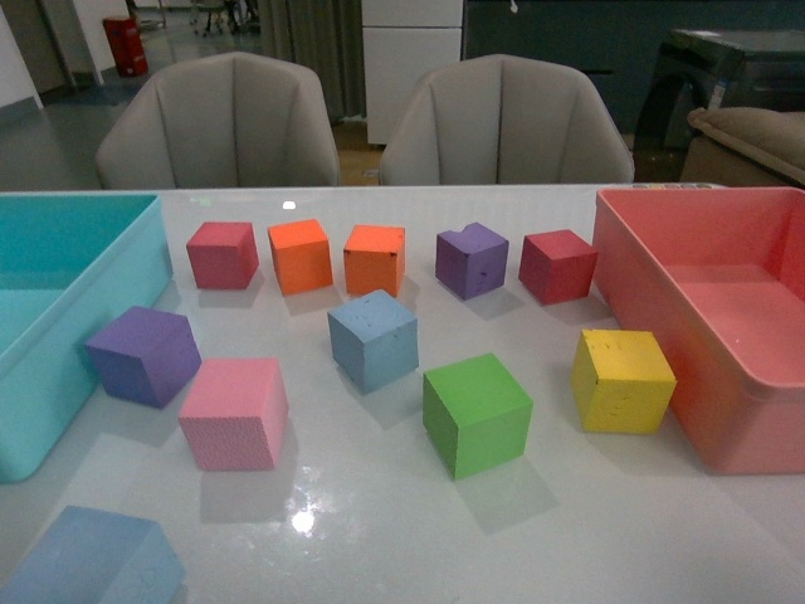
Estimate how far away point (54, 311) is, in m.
0.387
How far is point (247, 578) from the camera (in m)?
0.324
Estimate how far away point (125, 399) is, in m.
0.423
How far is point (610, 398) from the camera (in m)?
0.387
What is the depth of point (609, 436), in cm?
40.7
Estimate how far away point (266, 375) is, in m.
0.383
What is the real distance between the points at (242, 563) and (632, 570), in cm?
27.0
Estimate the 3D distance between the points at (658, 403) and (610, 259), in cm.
19.1
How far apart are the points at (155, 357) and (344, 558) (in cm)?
22.0
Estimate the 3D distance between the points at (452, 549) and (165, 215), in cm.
45.0
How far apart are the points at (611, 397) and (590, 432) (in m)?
0.042
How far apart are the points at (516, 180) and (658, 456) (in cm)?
69.6
